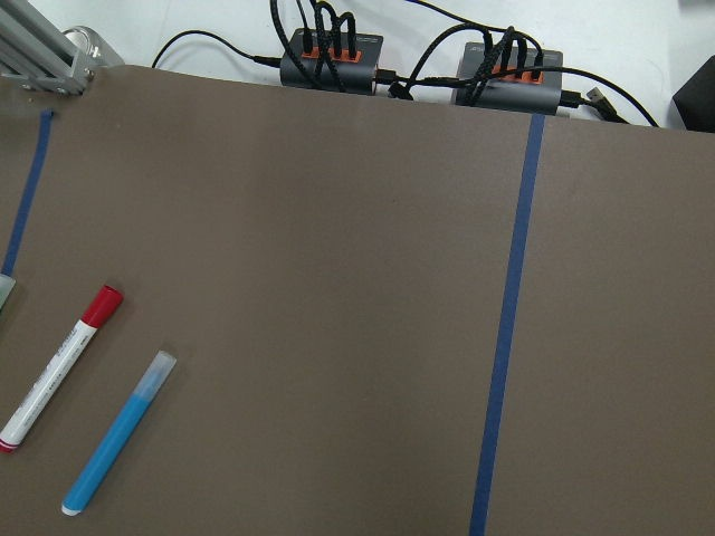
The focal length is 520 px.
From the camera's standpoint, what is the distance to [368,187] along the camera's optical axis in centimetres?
40.2

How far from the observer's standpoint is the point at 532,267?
377 millimetres

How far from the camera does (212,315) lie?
1.305 ft

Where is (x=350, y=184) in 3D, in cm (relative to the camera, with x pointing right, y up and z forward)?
(-0.6, 6.4, 40.4)

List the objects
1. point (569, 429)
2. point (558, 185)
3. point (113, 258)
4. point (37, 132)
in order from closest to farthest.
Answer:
point (569, 429) → point (558, 185) → point (113, 258) → point (37, 132)

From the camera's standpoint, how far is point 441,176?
0.397 metres

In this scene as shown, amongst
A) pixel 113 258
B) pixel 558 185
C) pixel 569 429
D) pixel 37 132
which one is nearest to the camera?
pixel 569 429

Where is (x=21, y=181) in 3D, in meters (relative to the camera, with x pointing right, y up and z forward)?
(-0.286, 0.072, 0.437)

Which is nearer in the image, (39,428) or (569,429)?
(569,429)

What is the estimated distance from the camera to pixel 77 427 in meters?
0.394

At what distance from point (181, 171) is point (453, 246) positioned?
227 mm

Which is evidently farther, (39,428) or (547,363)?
(39,428)

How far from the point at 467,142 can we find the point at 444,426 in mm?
213

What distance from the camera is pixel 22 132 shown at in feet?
1.458

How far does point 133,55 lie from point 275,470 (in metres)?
0.468

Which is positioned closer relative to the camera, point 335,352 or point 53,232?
point 335,352

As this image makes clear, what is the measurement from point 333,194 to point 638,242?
22.7cm

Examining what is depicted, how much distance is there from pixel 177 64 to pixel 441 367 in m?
0.432

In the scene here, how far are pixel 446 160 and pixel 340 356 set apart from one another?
0.560ft

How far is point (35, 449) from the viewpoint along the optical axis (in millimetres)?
395

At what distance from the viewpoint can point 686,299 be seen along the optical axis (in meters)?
0.361

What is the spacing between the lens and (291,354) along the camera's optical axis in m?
0.385

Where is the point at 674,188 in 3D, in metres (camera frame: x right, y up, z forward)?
(0.231, 0.057, 0.376)
